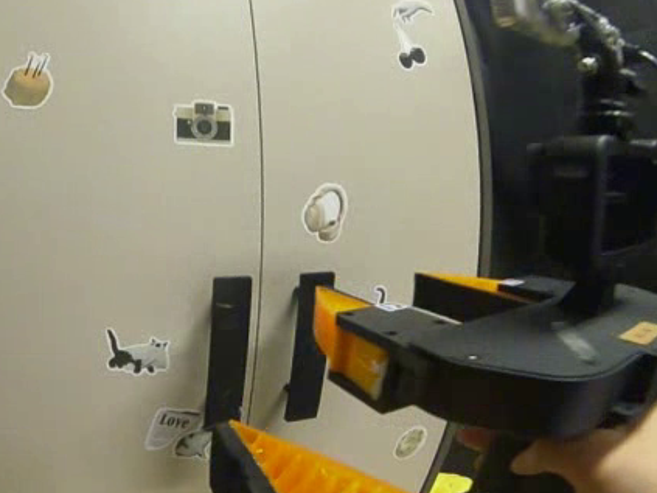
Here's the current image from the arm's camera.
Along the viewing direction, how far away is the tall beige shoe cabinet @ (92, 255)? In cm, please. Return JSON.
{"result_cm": 33.5}
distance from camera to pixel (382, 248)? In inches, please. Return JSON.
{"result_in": 18.3}
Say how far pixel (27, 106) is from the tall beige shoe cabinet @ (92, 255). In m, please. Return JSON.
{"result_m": 0.139}
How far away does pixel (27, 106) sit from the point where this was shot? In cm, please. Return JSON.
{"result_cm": 29.8}
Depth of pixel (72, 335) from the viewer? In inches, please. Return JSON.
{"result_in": 13.2}
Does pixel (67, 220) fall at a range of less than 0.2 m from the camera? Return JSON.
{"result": false}
